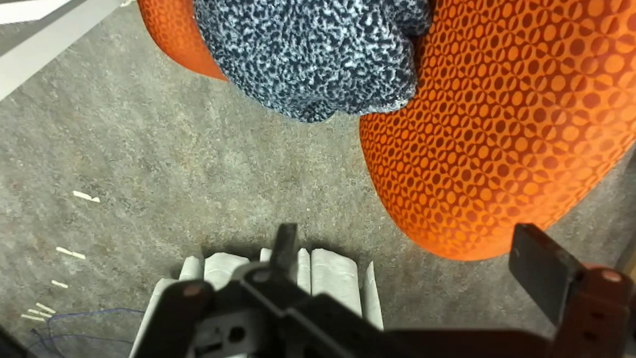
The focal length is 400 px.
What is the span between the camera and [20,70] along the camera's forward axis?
2.345 ft

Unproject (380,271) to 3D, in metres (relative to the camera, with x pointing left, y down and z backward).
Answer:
(-0.312, 0.467, -1.974)

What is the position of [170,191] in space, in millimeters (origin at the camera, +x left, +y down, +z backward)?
(617, 52, -1664)

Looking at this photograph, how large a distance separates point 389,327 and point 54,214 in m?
1.796

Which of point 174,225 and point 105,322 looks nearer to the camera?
point 174,225

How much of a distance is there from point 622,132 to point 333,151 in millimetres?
1226

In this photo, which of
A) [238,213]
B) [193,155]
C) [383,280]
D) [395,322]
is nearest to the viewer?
[193,155]

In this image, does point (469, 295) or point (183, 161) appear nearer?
point (183, 161)

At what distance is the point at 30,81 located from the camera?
1.359 m

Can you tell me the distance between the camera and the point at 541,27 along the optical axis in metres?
0.327

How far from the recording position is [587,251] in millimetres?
1870

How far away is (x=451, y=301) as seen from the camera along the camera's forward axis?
2114 mm

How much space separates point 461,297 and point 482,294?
110mm

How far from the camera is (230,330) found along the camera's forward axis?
112 millimetres

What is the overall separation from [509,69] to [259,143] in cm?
122.4

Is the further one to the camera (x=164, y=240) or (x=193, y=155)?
(x=164, y=240)

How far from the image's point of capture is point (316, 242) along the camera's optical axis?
1.841 meters

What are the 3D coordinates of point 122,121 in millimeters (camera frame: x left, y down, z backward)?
(709, -208, -1457)

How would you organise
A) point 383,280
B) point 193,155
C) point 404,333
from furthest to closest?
1. point 383,280
2. point 193,155
3. point 404,333

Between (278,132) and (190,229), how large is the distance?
67.6 centimetres

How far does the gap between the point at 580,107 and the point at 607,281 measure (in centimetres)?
25.7

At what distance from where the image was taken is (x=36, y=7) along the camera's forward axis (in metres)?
1.039

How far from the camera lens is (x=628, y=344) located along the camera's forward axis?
9.2 cm
